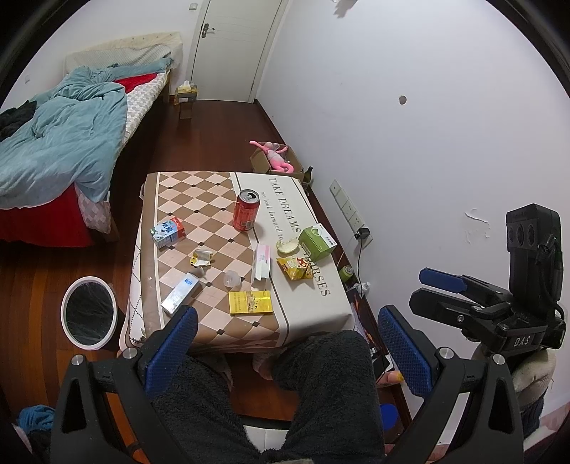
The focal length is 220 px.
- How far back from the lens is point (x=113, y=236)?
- 83.1 cm
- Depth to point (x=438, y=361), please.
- 6.1 cm
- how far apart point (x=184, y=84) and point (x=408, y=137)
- 203.5 cm
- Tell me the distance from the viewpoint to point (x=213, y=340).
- 42.8 cm
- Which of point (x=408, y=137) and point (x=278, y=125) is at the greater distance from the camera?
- point (x=278, y=125)
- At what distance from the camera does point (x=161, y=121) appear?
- 162.8 cm
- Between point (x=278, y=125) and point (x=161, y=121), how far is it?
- 117.6 cm
